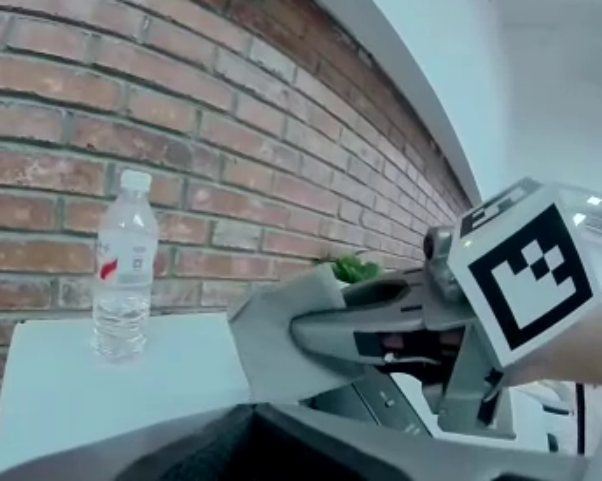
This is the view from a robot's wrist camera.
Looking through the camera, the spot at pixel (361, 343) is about 164 mm away.
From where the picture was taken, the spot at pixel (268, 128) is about 503 mm away.
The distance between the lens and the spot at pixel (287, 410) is 96 mm.
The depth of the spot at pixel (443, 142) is 1058 mm.
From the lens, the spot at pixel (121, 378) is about 226 mm away.
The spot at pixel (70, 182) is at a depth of 273 mm.
